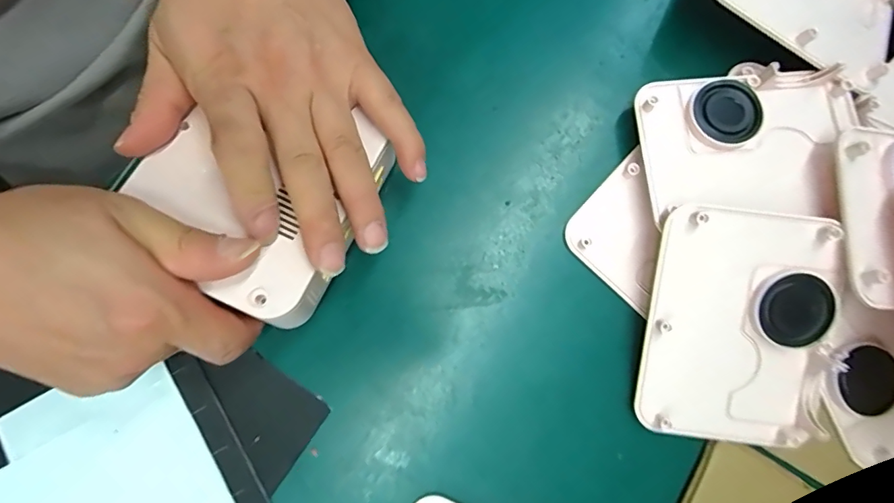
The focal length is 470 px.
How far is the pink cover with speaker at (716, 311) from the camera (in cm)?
25.5
